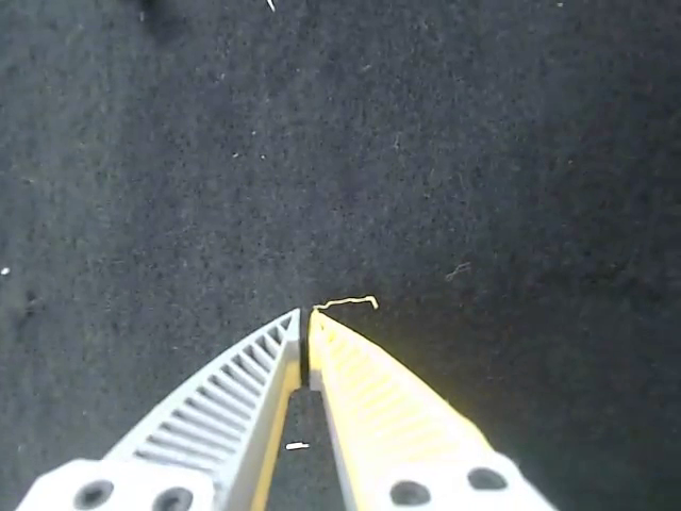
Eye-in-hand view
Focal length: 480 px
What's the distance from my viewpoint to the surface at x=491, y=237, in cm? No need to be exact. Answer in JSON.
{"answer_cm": 13}

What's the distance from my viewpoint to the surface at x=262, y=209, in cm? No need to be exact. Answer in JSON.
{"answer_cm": 14}

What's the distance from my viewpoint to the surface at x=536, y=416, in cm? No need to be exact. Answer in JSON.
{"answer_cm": 13}

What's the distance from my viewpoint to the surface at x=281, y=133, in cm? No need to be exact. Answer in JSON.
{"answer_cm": 14}

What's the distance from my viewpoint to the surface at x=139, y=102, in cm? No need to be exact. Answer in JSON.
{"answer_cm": 15}

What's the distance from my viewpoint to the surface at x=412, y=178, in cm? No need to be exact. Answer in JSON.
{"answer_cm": 14}

